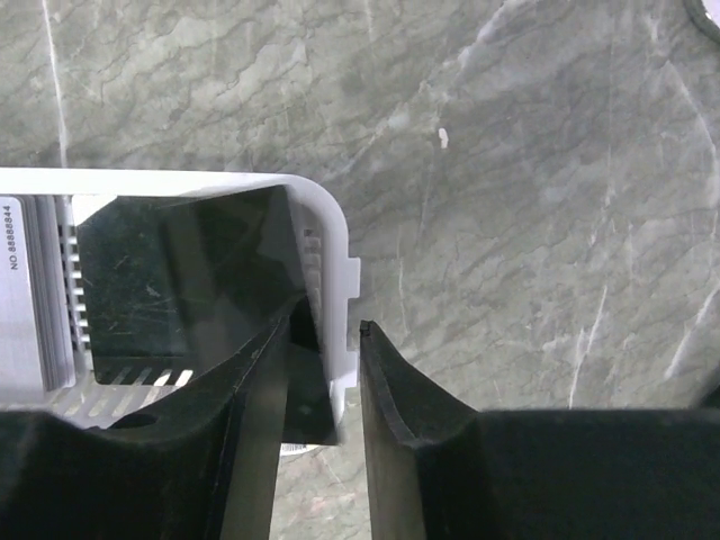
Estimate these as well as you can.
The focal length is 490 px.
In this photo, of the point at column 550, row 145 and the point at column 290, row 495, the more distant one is the point at column 290, row 495.
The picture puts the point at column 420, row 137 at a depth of 201 mm.
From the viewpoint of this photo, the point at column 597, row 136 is 205 mm away.
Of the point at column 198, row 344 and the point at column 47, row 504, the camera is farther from the point at column 198, row 344.
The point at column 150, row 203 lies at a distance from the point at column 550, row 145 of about 164 mm.
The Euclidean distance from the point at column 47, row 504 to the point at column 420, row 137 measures 188 mm.
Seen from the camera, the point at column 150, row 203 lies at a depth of 187 mm.
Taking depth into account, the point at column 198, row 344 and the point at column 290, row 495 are 95 mm apart.
